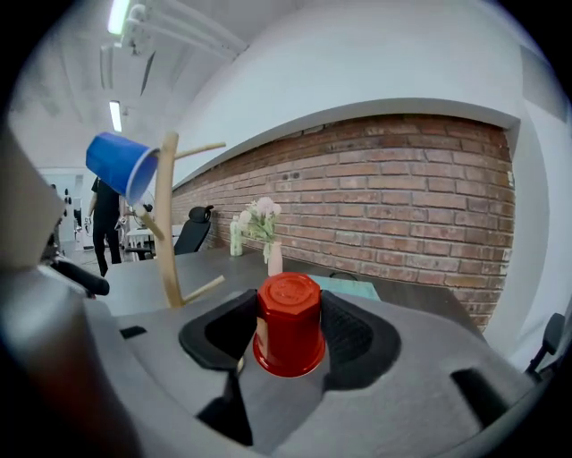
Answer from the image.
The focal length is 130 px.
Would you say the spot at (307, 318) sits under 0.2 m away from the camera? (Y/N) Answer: Y
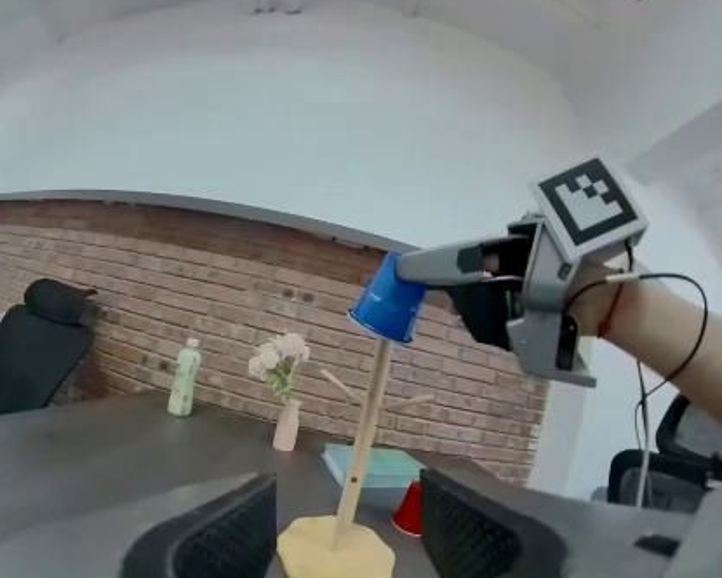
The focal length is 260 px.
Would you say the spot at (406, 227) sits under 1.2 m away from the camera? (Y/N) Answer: Y
